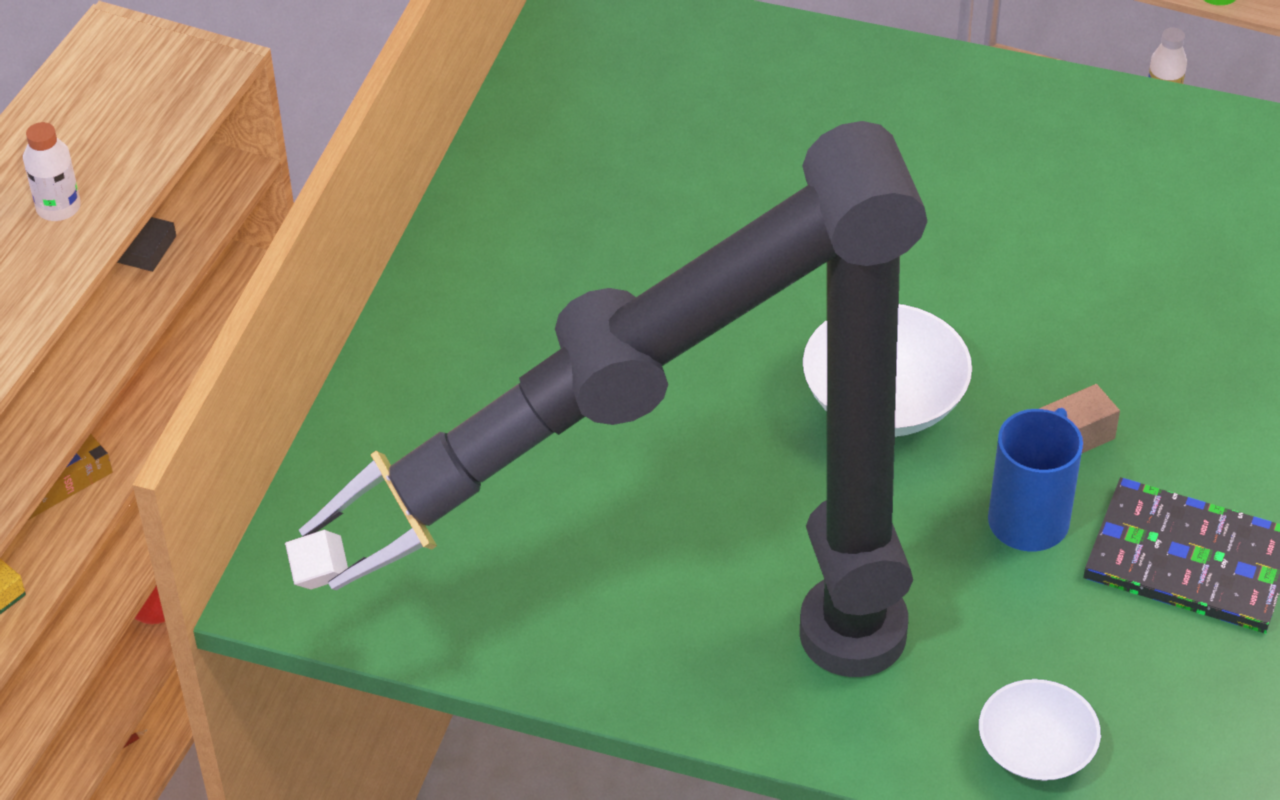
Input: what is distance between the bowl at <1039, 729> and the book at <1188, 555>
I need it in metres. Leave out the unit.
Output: 0.24
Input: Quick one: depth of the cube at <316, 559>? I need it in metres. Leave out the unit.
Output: 2.19
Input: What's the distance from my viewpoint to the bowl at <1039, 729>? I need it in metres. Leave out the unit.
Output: 2.39
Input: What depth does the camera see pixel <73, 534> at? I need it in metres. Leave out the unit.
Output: 3.02
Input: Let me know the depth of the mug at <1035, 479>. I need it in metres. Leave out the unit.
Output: 2.45
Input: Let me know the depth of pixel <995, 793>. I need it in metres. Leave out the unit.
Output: 2.36
